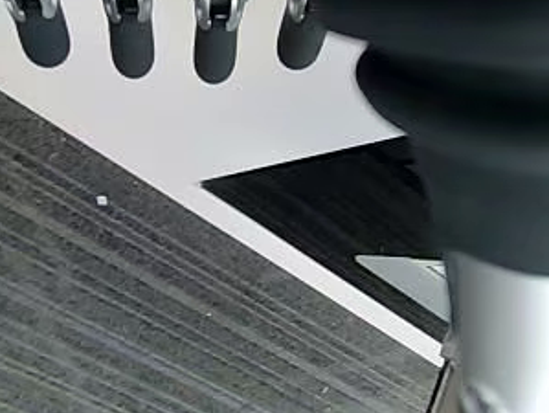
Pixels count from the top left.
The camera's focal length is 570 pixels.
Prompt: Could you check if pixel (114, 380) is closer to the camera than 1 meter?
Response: yes

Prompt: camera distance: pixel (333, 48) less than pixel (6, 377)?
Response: yes

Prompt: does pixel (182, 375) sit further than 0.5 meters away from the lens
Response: yes

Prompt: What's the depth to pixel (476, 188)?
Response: In this image, the depth of pixel (476, 188) is roughly 0.066 meters.

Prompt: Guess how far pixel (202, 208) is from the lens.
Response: The camera depth at pixel (202, 208) is 0.725 meters.

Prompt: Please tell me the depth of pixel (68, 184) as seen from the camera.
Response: The camera is separated from pixel (68, 184) by 0.652 meters.

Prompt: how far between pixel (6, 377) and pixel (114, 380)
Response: Pixel (114, 380) lies at a distance from pixel (6, 377) of about 0.123 meters.

